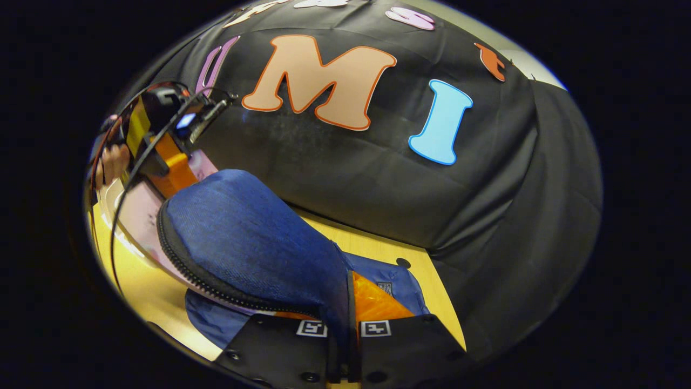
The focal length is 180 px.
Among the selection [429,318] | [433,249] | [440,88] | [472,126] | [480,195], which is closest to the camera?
[429,318]

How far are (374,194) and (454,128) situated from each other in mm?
349

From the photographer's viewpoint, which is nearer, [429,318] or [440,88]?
[429,318]

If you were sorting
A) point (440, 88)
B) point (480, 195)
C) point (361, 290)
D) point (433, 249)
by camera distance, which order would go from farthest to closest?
point (433, 249) → point (480, 195) → point (440, 88) → point (361, 290)

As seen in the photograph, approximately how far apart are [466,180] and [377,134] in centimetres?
34.4

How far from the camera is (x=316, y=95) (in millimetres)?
375

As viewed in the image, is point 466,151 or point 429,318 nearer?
point 429,318

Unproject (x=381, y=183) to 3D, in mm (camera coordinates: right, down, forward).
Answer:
(104, -53, 496)

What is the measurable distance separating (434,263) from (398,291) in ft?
1.587

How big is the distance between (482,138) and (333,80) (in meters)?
0.507

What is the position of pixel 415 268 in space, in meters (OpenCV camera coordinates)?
(0.215, 0.241, 0.470)

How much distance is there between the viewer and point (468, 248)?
1.954 ft

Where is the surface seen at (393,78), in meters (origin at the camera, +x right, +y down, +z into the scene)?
(0.130, -0.379, 0.351)

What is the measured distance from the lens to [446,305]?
31.4 cm

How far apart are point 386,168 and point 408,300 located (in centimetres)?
38.0

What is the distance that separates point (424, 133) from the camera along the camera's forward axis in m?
0.426

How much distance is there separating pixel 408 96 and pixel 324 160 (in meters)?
0.319

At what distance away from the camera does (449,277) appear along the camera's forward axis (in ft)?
2.137

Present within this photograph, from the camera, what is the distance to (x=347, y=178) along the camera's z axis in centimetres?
49.3

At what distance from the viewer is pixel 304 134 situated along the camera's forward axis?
43.8cm

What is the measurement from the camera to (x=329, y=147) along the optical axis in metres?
0.456

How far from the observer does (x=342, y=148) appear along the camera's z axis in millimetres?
455

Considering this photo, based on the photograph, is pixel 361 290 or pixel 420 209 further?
pixel 420 209
